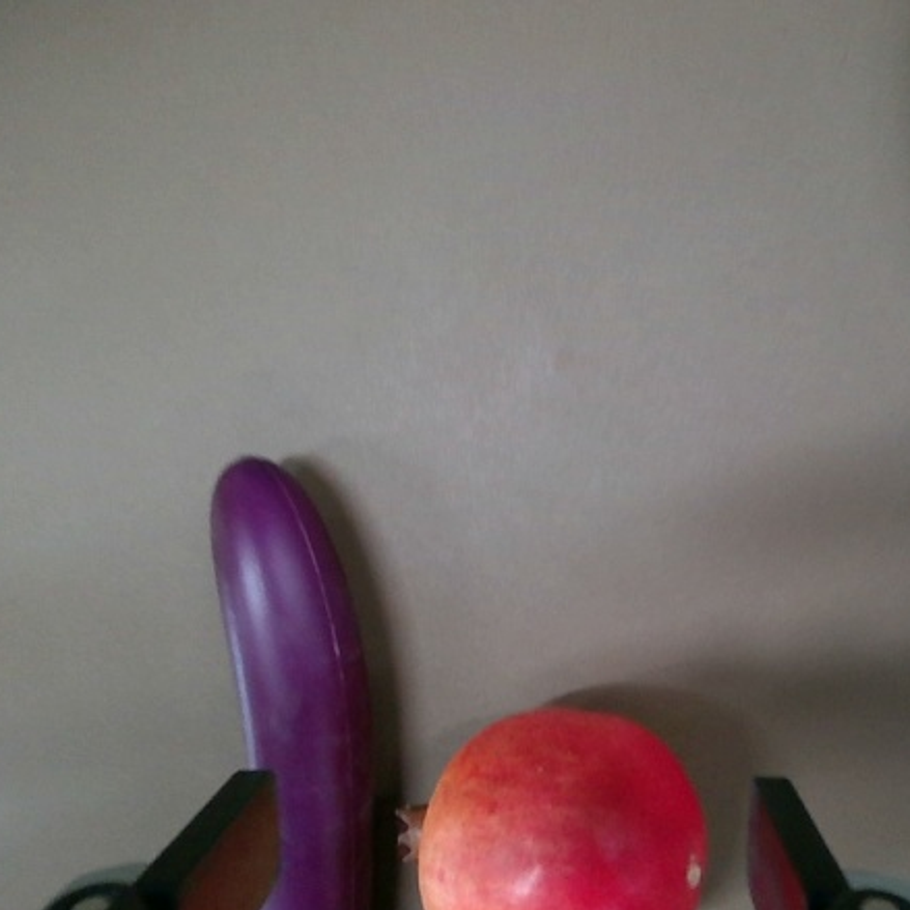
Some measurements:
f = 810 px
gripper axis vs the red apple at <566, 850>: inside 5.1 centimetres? yes
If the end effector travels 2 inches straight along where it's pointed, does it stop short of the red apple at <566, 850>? no
